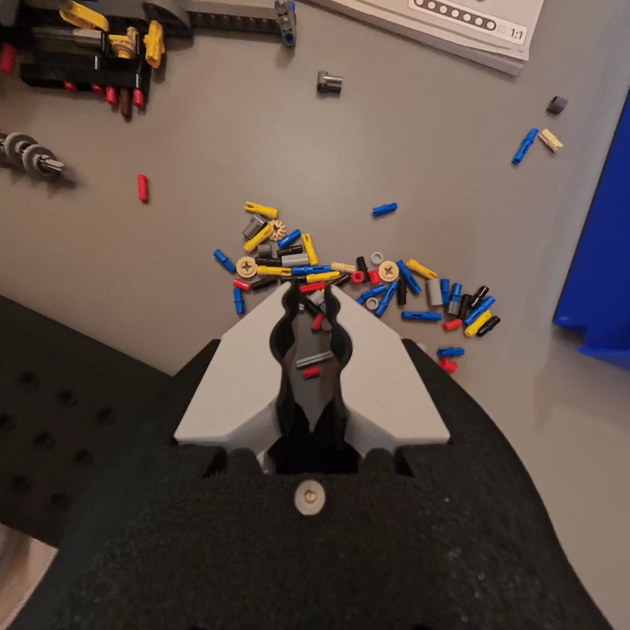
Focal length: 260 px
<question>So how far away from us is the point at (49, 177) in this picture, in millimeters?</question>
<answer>Estimated at 160 millimeters.</answer>
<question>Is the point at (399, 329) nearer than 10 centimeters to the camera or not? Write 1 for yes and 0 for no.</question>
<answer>0</answer>
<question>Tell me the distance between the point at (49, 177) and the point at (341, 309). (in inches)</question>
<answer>Straight line: 7.7 inches.</answer>
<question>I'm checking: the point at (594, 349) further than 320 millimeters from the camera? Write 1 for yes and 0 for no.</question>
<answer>0</answer>
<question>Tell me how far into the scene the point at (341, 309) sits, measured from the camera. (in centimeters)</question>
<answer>Depth: 11.1 centimeters.</answer>
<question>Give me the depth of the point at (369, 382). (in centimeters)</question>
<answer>About 7.8 centimeters.</answer>
